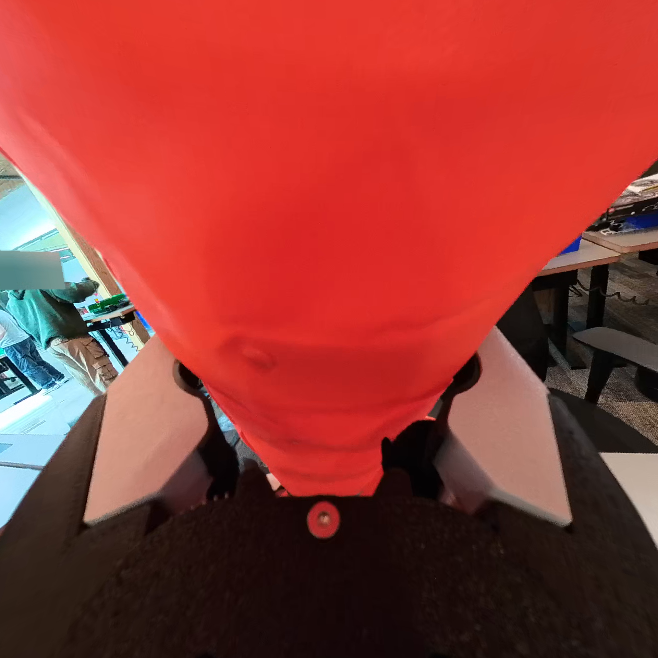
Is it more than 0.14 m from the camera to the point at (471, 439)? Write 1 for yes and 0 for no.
0
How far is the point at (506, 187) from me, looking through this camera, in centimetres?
about 4.9 cm
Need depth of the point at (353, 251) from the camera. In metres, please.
about 0.055 m
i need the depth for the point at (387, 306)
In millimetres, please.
about 64 mm
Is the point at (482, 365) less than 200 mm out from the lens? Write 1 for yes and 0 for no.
1
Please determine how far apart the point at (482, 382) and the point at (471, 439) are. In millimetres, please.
about 23 mm
